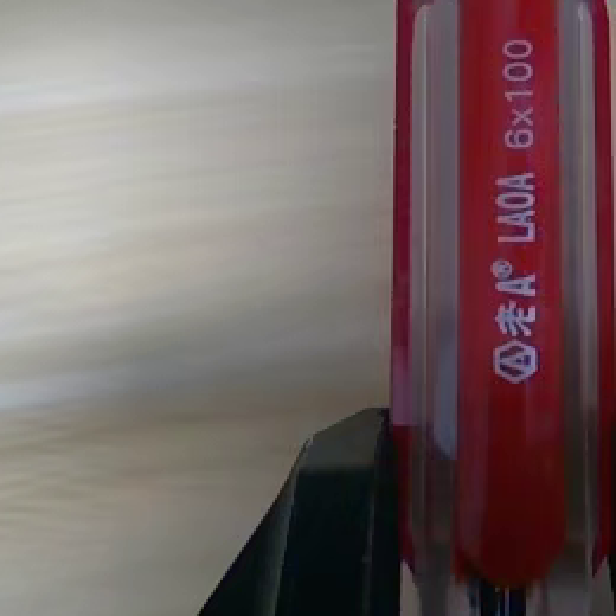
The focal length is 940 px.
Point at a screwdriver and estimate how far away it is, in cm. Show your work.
Location: (503, 347)
Edge pixels: (392, 425), (614, 422)
Size in pixels = √((614 - 392)² + (425 - 422)²) = 222 px
Physical size ≈ 2.2 cm
Distance = focal length × physical size / size in pixels = 940 × 2.2 / 222 = 9.3 cm
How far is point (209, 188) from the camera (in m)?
0.115
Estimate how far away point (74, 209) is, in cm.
11.3
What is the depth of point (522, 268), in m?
0.088
